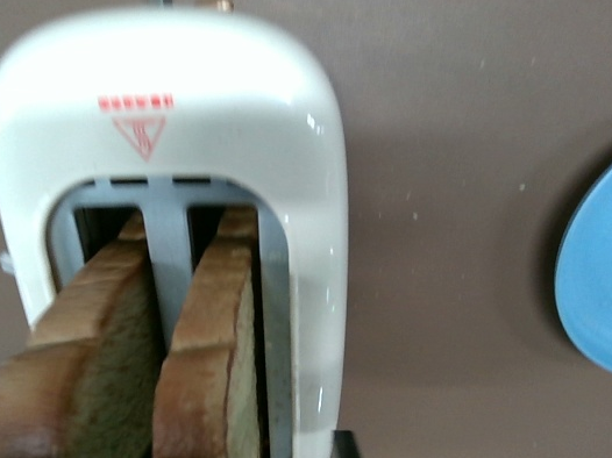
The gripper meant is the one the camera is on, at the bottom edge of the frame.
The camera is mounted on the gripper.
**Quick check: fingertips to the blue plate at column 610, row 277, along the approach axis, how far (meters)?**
The blue plate at column 610, row 277 is 0.160 m ahead.

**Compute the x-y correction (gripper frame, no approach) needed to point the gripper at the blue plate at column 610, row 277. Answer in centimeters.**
Shift 24.3 cm right and 5.2 cm up.

